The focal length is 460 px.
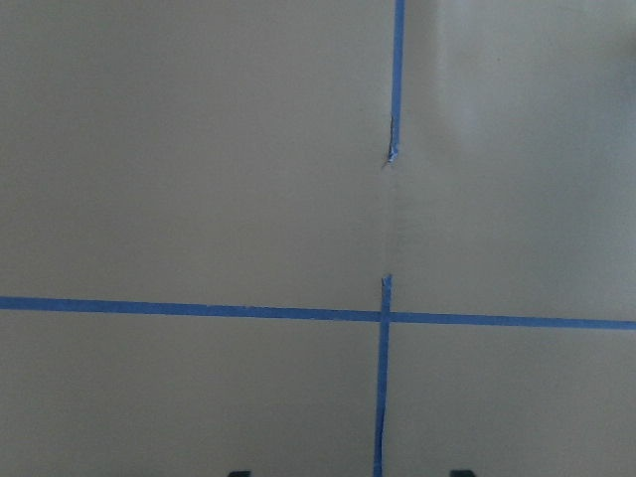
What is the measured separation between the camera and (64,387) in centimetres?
36.2

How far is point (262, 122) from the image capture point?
41.9 cm

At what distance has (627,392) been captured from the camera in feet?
1.656

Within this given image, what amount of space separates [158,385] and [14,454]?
11.4 centimetres

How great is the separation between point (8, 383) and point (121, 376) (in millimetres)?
81

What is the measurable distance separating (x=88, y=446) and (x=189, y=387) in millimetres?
86

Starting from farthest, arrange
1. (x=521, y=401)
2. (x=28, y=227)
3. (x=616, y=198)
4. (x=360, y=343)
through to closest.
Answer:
(x=616, y=198), (x=521, y=401), (x=360, y=343), (x=28, y=227)

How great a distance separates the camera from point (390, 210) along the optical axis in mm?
446

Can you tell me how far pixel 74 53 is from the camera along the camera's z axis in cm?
38.2

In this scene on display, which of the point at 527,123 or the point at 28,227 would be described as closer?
the point at 28,227

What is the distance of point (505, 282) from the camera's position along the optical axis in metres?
0.473

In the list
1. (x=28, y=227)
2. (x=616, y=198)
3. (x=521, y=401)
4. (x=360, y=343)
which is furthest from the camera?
(x=616, y=198)

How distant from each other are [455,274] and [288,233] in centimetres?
17.3

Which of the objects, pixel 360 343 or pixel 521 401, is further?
pixel 521 401

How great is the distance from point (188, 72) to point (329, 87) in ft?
0.423

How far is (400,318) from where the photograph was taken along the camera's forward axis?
44.1cm

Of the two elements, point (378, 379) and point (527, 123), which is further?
point (527, 123)

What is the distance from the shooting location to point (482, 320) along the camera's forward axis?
463 mm

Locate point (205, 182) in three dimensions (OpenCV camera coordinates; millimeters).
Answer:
(-98, -51, 402)

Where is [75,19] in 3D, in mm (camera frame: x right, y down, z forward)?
(-203, -185, 384)

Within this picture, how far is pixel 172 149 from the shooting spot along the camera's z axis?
0.397m

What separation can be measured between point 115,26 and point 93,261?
0.201 metres

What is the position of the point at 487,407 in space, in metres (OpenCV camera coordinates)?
(0.167, 0.165, 0.458)
